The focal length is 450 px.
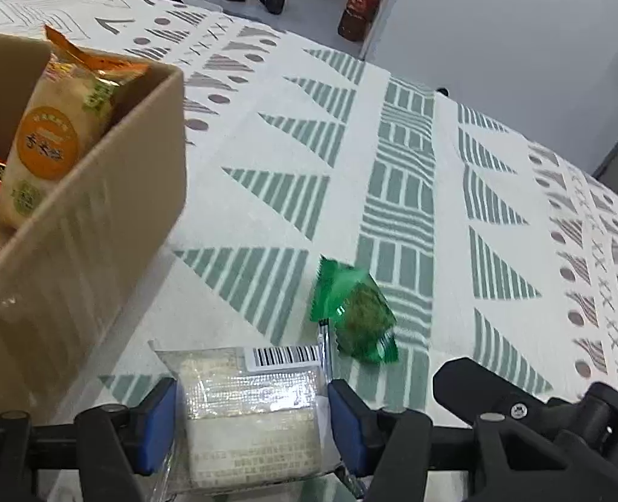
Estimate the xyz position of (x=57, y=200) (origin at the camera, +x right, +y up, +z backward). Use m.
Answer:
(-0.065, 0.014, -0.104)

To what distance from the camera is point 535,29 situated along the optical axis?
1148 millimetres

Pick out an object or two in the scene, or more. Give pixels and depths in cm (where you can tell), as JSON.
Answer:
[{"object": "brown cardboard box", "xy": [91, 264], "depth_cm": 13.2}, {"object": "clear-wrapped pale cracker packet", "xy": [251, 424]}, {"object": "tall orange-and-cream snack bag", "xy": [54, 143], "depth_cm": 15.5}]

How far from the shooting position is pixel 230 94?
358 mm

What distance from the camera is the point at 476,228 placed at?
0.338 metres

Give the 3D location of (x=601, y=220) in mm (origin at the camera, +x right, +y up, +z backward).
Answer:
(334, 40, -430)

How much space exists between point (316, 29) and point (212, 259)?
171.8 cm

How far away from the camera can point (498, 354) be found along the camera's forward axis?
0.261 m

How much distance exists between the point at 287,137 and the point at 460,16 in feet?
3.853

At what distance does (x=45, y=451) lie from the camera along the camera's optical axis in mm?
77

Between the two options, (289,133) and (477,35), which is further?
(477,35)

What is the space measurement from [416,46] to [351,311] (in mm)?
1340

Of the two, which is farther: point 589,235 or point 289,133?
point 589,235

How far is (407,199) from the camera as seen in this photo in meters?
0.335

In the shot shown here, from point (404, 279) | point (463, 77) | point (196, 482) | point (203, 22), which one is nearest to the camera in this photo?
point (196, 482)

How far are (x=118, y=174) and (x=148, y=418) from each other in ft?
0.262

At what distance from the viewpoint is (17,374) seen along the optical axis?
0.100 meters

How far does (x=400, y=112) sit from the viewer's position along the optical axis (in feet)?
1.422
